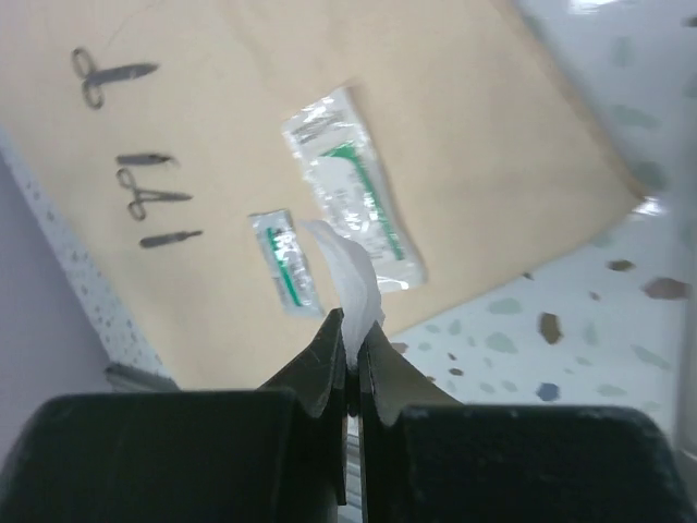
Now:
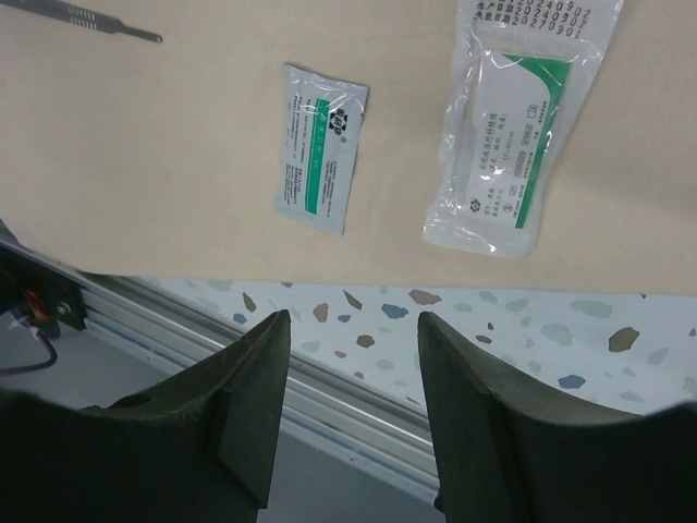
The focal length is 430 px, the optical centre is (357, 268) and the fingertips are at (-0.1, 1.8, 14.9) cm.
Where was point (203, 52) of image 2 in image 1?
[218, 229]
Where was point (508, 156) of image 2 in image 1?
[360, 212]
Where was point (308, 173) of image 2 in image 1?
[283, 278]
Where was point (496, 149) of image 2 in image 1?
[352, 211]
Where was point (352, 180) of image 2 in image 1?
[308, 271]
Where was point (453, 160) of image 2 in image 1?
[340, 230]
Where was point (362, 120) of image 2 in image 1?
[293, 230]
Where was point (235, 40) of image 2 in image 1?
[226, 215]
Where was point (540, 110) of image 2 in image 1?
[356, 175]
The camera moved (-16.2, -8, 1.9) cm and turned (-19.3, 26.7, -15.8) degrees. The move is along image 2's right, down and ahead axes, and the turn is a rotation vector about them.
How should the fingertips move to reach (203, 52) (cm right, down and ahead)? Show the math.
Same point in image 1: (218, 229)
Lens distortion: small
With the camera's turn undone = (218, 229) rotated by (19.3, -26.7, 15.8) degrees = (-57, -68)
Parallax in x = -57 - 203 = -260 px
Pixels from centre = -57 - 357 = -414 px
Depth = (focal length * move right - pixels from centre * move ahead) / parallax = (430 * (-16.2) - (-414) * 1.9) / (-260) = (-6966 - (-786.6)) / (-260) = -6179.4 / (-260) = 23.8 cm
Right of the camera ~ -8.6 cm
Down from the camera ~ -12.1 cm
Offset = (right, down, depth) - fingertips = (-8.6, -12.1, 23.8) - (-0.1, 1.8, 14.9) = (-8.5, -13.9, 8.9) cm
Would the fingertips close on that exact spot? no
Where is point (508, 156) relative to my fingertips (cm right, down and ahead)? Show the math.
Same point in image 1: (360, 212)
Lens distortion: small
With the camera's turn undone = (360, 212) rotated by (19.3, -26.7, 15.8) degrees = (176, 6)
Parallax in x = 176 - 508 = -332 px
Pixels from centre = 176 - 357 = -181 px
Depth = (focal length * move right - pixels from centre * move ahead) / parallax = (430 * (-16.2) - (-181) * 1.9) / (-332) = (-6966 - (-343.9)) / (-332) = -6622.1 / (-332) = 19.9 cm
Right of the camera = (x - centre x) * depth / focal length = (508 - 357) * 19.9 / 430 = 7.0 cm
Down from the camera = (y - centre y) * depth / focal length = (156 - 268) * 19.9 / 430 = -5.2 cm
Offset = (right, down, depth) - fingertips = (7.0, -5.2, 19.9) - (-0.1, 1.8, 14.9) = (7.1, -7.0, 5.0) cm
Would the fingertips close on that exact spot? no
